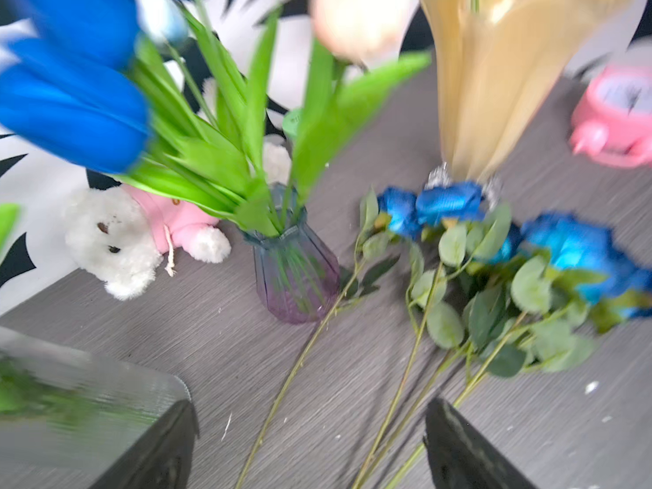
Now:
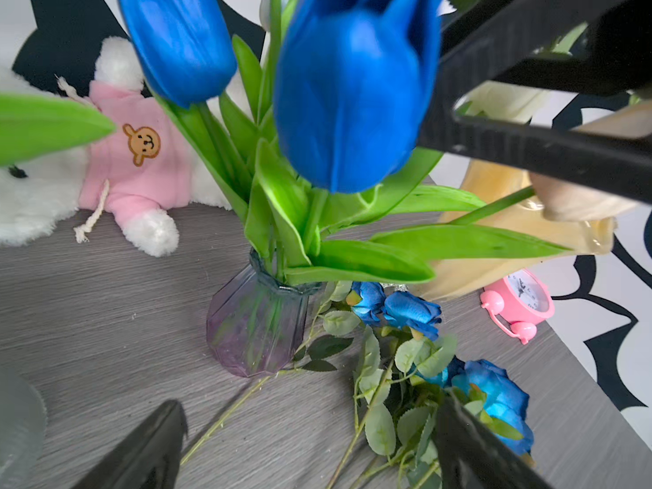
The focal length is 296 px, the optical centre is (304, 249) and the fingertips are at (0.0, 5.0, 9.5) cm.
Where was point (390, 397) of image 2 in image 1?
[449, 292]
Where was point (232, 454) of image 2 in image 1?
[317, 384]
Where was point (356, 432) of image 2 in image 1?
[417, 336]
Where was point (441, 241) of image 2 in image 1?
[319, 141]
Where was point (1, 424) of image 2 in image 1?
[155, 399]
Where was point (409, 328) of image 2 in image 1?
[443, 220]
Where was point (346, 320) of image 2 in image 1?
[380, 242]
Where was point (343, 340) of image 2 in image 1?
[392, 261]
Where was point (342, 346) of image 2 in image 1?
[387, 266]
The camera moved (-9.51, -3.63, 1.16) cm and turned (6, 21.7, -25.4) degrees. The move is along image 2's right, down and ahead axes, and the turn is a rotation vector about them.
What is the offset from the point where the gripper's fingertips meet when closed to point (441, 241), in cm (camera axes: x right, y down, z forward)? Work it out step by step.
Same point in image 1: (319, 141)
Lens distortion: small
Corrected for the turn = (319, 141) rotated by (-6, -21.7, 25.4) degrees = (248, 164)
Parallax in x = 248 - 441 = -193 px
Pixels from centre = 248 - 304 = -56 px
Depth = (focal length * move right - pixels from centre * move ahead) / parallax = (296 * (-9.51) - (-56) * 1.16) / (-193) = (-2814.96 - (-64.96)) / (-193) = -2750 / (-193) = 14.2 cm
Right of the camera = (x - centre x) * depth / focal length = (441 - 304) * 14.2 / 296 = 6.6 cm
Down from the camera = (y - centre y) * depth / focal length = (241 - 249) * 14.2 / 296 = -0.4 cm
From the fingertips = (right, down, depth) - fingertips = (6.6, -0.4, 14.2) - (0.0, 5.0, 9.5) = (6.6, -5.4, 4.7) cm
Is that point where the fingertips would close? no
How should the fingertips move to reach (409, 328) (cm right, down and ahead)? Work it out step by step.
Same point in image 1: (443, 220)
Lens distortion: small
Corrected for the turn = (443, 220) rotated by (-6, -21.7, 25.4) degrees = (318, 285)
Parallax in x = 318 - 409 = -91 px
Pixels from centre = 318 - 304 = 14 px
Depth = (focal length * move right - pixels from centre * move ahead) / parallax = (296 * (-9.51) - 14 * 1.16) / (-91) = (-2814.96 - 16.24) / (-91) = -2831.2 / (-91) = 31.1 cm
Right of the camera: about 11.0 cm
Down from the camera: about 7.7 cm
From the fingertips = (right, down, depth) - fingertips = (11.0, 7.7, 31.1) - (0.0, 5.0, 9.5) = (11.0, 2.7, 21.6) cm
Is that point where the fingertips would close? no
